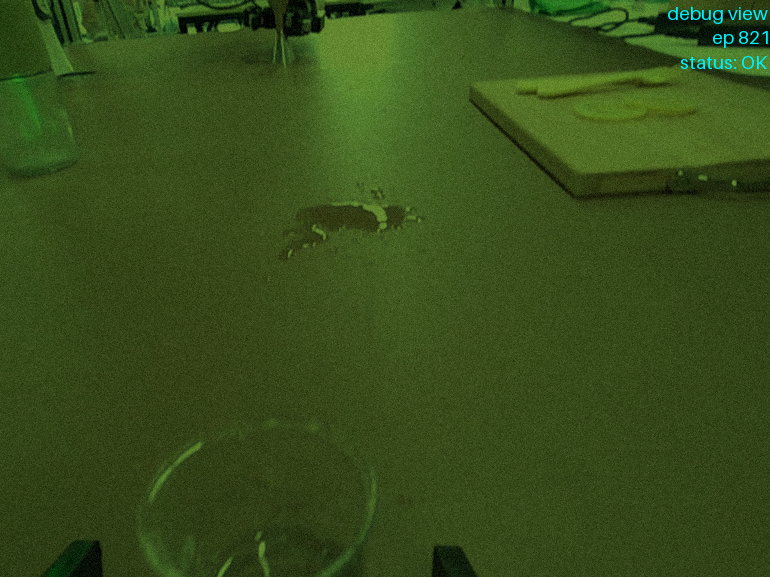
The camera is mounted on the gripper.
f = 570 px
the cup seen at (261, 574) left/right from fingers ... Left 0.003 metres.
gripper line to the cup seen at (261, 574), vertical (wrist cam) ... Down 0.007 metres.
